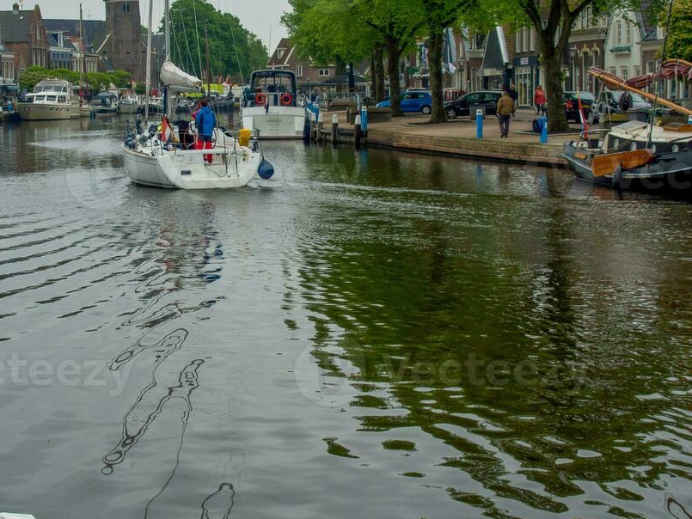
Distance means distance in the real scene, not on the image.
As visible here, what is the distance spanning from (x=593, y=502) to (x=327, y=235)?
13409 mm

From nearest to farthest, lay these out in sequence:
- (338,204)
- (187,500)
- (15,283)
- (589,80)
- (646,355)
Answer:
(187,500)
(646,355)
(15,283)
(338,204)
(589,80)

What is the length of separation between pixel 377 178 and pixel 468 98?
2955 cm

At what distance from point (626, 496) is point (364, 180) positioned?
25.0 meters

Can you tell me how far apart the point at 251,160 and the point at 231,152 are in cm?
60

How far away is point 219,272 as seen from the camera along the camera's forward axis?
16.4 m

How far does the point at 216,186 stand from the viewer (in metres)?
28.8

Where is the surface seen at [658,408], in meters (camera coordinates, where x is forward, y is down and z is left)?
(9.45, 1.24, -2.61)

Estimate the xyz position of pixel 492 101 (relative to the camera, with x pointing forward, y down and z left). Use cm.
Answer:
(6143, -875, -810)

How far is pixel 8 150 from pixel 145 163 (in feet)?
77.3

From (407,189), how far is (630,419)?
795 inches

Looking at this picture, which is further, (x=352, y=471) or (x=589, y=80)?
(x=589, y=80)

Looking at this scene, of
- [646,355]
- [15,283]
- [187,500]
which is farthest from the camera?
[15,283]

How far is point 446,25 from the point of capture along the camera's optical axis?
54631mm

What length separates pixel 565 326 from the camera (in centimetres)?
1260

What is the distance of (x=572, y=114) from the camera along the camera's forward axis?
53.4m

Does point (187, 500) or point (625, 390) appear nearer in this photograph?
point (187, 500)

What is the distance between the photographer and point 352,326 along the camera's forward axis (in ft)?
41.5

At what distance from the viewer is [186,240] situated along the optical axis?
19.9 m

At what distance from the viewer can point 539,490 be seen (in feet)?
25.2

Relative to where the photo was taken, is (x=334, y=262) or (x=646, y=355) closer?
(x=646, y=355)

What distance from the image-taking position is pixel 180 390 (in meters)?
10.0

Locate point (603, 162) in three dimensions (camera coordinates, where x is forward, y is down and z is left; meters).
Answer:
(28.84, -2.51, -6.65)
